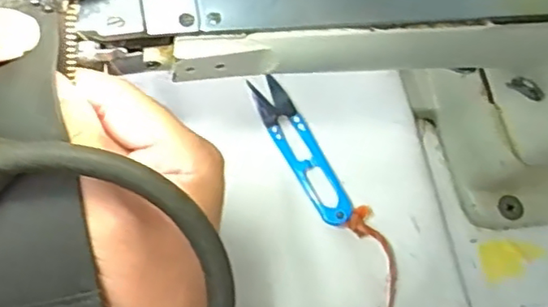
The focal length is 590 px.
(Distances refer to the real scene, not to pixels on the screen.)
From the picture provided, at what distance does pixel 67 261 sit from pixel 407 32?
162mm

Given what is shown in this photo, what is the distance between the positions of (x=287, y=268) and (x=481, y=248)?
127 millimetres

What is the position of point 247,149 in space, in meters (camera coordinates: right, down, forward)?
(-0.018, -0.002, 0.366)

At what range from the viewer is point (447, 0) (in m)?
0.259

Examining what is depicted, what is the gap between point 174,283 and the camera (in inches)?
8.59

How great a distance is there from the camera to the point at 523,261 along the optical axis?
15.80 inches

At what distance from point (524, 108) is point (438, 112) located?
77 millimetres

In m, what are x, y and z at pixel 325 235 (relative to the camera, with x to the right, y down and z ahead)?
(0.027, 0.047, 0.355)

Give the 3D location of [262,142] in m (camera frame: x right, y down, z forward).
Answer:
(-0.009, -0.006, 0.368)

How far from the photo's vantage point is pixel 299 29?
0.242 metres

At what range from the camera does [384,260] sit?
35.5cm

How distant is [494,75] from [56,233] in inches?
10.32

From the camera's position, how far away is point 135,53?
23.7cm

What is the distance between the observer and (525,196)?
0.406 m

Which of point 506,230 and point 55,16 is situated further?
point 506,230

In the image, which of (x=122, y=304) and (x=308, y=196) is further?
(x=308, y=196)

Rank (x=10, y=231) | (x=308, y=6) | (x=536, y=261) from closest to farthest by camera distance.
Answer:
1. (x=10, y=231)
2. (x=308, y=6)
3. (x=536, y=261)

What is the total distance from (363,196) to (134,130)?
0.604 feet

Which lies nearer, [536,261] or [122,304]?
[122,304]

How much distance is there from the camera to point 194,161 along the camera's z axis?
0.748ft

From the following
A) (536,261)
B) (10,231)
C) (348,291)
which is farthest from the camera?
(536,261)

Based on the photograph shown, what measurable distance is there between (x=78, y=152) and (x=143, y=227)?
0.038m

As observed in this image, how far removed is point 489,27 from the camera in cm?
26.3
